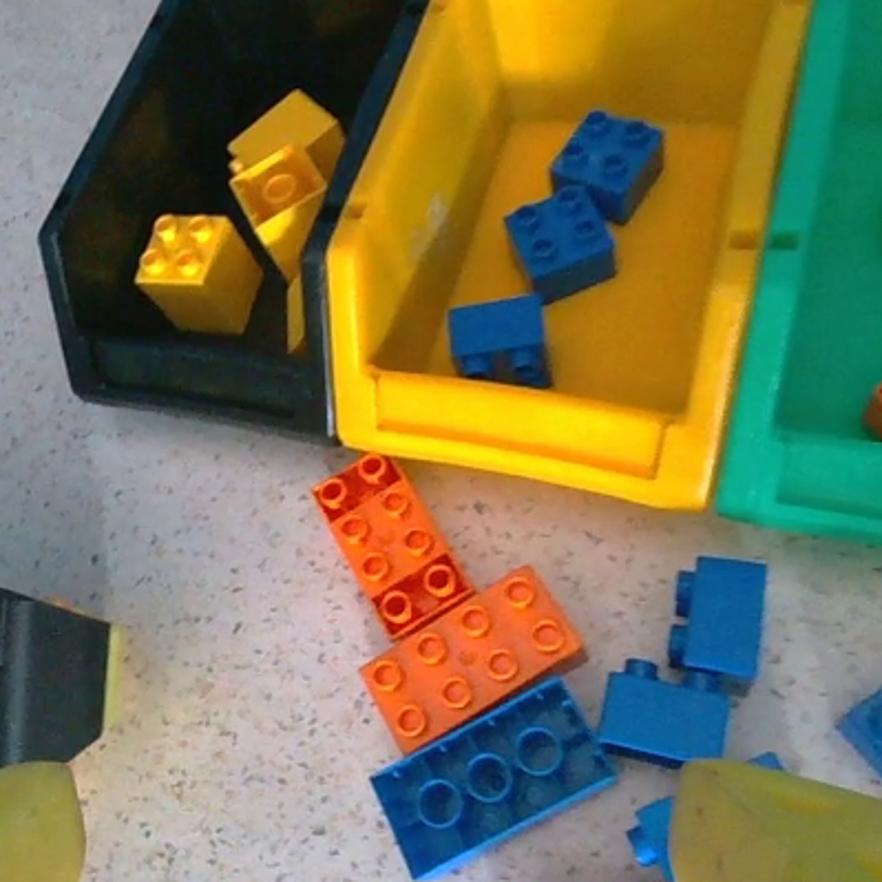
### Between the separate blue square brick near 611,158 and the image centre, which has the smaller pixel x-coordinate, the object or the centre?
The centre.

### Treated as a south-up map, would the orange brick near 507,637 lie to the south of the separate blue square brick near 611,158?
No.

